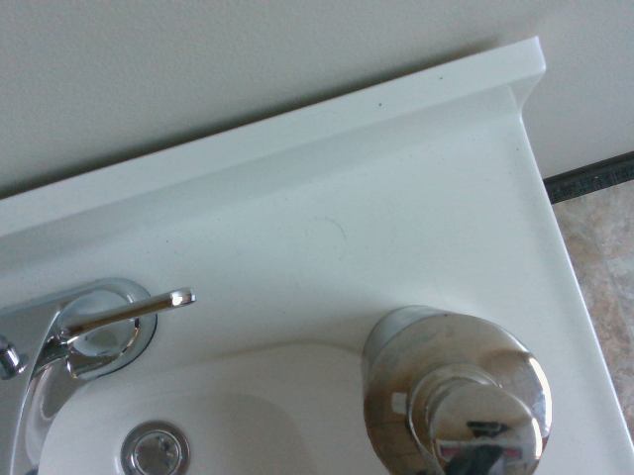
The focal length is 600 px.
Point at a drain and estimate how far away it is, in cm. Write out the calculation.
Location: (155, 449)
Endpoints: (122, 447), (187, 447)
Size in pixels = 187 - 122 = 65 px
True size ≈ 3.6 cm
Depth = focal length × true size / size in pixels = 600 × 3.6 / 65 = 33.2 cm
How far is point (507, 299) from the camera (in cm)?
33.4
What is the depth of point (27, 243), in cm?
31.5
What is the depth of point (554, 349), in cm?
33.1
